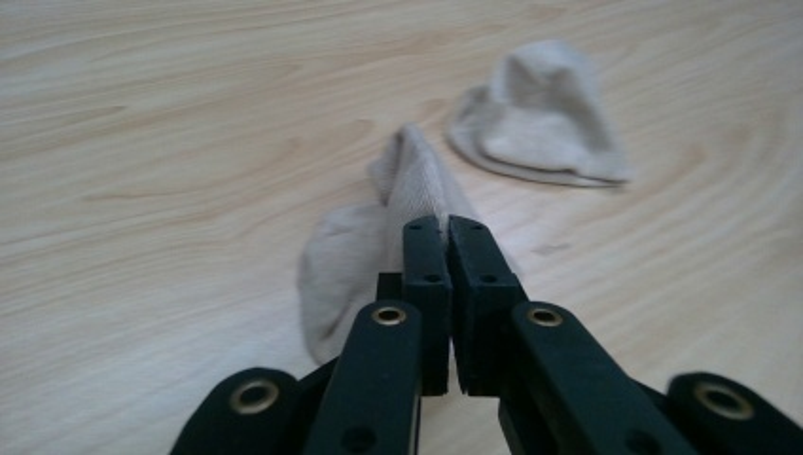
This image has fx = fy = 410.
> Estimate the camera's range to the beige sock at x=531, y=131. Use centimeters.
I'd say 22.1 cm.
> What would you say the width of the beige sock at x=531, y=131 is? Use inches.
Around 3.0 in across.
